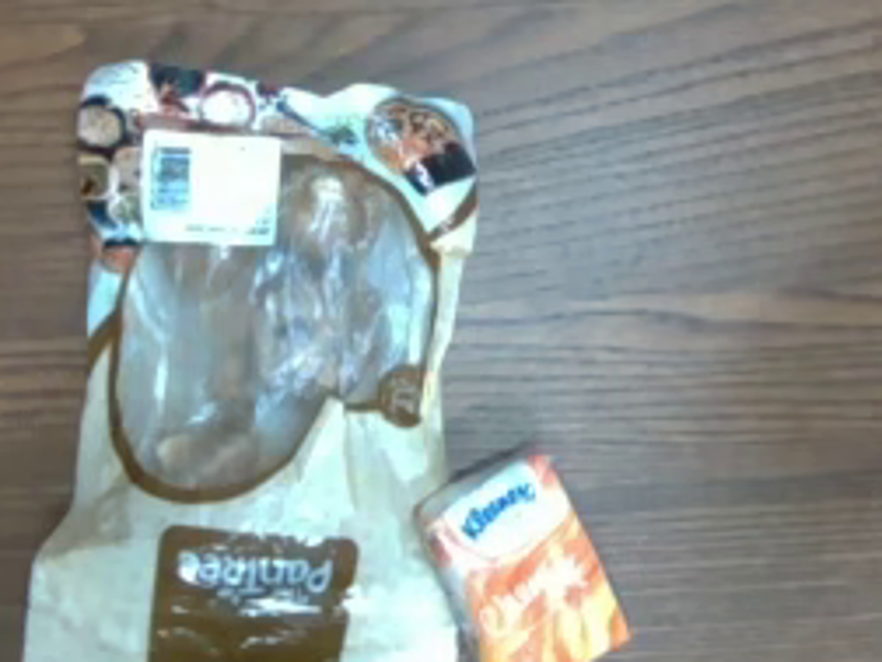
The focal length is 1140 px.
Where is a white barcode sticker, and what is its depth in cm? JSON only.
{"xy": [208, 169], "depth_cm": 41.0}
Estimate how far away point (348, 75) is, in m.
0.453
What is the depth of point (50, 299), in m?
0.432
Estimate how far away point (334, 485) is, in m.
0.401
